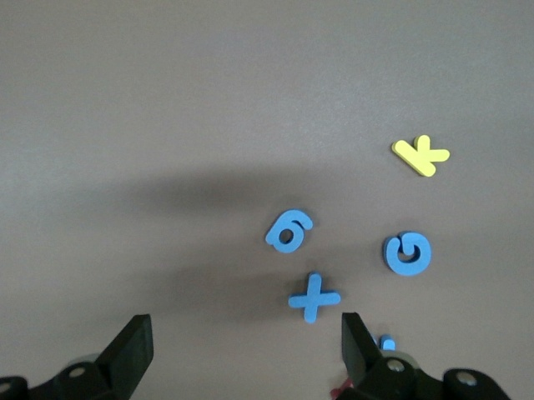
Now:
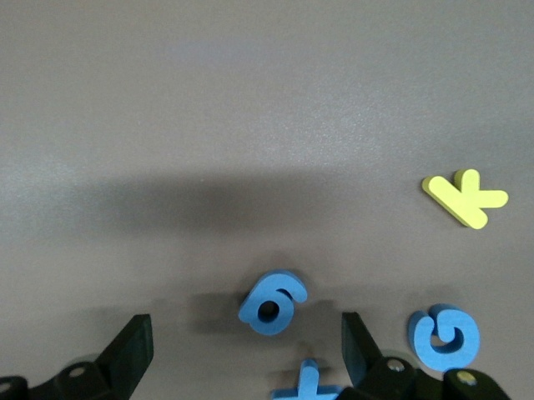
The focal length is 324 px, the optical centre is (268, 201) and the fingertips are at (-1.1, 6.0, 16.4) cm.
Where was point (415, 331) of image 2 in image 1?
[387, 248]
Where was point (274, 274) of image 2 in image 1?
[290, 210]
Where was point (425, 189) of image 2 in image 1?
[394, 150]
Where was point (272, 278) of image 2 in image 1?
[288, 213]
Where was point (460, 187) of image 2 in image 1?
[417, 148]
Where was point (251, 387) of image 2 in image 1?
[274, 292]
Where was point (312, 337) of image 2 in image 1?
[316, 255]
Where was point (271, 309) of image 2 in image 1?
[288, 235]
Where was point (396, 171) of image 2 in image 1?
[374, 138]
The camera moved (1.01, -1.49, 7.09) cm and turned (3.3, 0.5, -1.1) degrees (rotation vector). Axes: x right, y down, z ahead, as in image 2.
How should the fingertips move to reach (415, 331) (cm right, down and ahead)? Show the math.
In image 1: (387, 248)
Lens distortion: small
With the camera's turn undone = (387, 248) rotated by (-3.3, -0.5, 1.1) degrees = (384, 269)
Parallax in y = 269 - 331 = -62 px
Pixels from centre = 269 - 201 = 68 px
Depth = (focal length · move down - pixels from centre · move ahead) / parallax = (324 · (-1.49) - 68 · 7.09) / (-62) = (-482.76 - 482.12) / (-62) = -964.88 / (-62) = 15.6 cm
Right of the camera = (x - centre x) · depth / focal length = (415 - 268) · 15.6 / 324 = 7.1 cm
Down from the camera = (y - centre y) · depth / focal length = (331 - 201) · 15.6 / 324 = 6.3 cm
Offset = (right, down, depth) - fingertips = (7.1, 6.3, 15.6) - (-1.1, 6.0, 16.4) = (8.2, 0.3, -0.8) cm
Would the fingertips close on that exact spot? no
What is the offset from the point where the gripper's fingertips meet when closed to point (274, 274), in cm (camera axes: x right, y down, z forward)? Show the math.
In image 1: (290, 210)
Lens distortion: small
With the camera's turn undone = (290, 210) rotated by (-3.3, -0.5, 1.1) degrees = (287, 229)
Parallax in y = 229 - 274 = -45 px
Pixels from centre = 229 - 201 = 28 px
Depth = (focal length · move down - pixels from centre · move ahead) / parallax = (324 · (-1.49) - 28 · 7.09) / (-45) = (-482.76 - 198.52) / (-45) = -681.28 / (-45) = 15.1 cm
Right of the camera = (x - centre x) · depth / focal length = (274 - 268) · 15.1 / 324 = 0.3 cm
Down from the camera = (y - centre y) · depth / focal length = (274 - 201) · 15.1 / 324 = 3.4 cm
Offset = (right, down, depth) - fingertips = (0.3, 3.4, 15.1) - (-1.1, 6.0, 16.4) = (1.4, -2.6, -1.3) cm
Would the fingertips close on that exact spot? no
